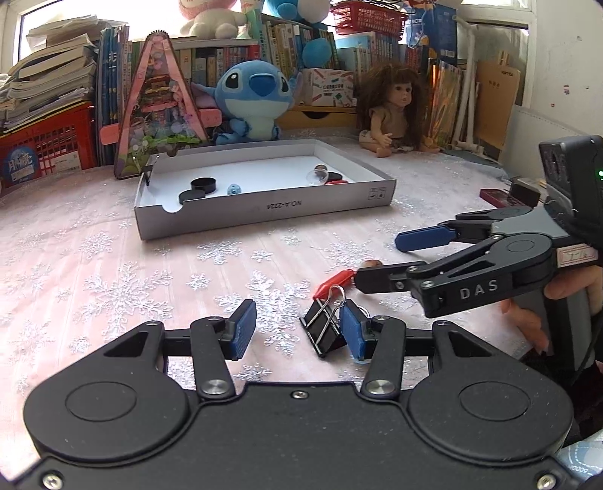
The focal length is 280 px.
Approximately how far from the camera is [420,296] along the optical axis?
0.138 metres

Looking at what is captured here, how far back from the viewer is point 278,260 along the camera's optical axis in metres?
0.234

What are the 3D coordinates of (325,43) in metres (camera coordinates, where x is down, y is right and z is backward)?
(-0.459, 0.060, -0.552)

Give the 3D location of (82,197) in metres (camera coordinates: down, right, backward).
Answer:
(-0.058, -0.321, -0.322)

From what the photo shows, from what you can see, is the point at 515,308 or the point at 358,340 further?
the point at 515,308

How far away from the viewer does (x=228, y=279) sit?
0.209 m

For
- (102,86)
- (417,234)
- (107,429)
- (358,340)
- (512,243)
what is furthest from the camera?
(102,86)

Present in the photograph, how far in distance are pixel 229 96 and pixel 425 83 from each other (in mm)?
616

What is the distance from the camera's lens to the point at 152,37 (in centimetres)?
31.1

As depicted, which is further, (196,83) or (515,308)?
(196,83)

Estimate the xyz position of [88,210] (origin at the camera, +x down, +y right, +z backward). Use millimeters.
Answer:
(-35, -274, -290)

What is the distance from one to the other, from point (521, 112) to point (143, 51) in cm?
94.9

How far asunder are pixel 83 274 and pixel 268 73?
0.429 m

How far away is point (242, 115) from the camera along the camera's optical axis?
0.468 m

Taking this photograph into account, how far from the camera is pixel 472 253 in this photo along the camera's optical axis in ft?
0.483

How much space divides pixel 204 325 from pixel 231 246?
0.517 ft

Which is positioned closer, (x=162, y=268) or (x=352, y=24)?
(x=162, y=268)

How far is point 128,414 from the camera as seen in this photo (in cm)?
4.3

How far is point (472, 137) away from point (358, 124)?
1.415ft

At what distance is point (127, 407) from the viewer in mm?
45

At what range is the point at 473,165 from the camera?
0.559 metres

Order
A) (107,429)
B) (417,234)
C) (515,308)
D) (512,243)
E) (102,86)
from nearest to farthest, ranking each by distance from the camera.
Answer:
(107,429)
(512,243)
(515,308)
(417,234)
(102,86)

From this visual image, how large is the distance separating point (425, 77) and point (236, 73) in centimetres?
60.0
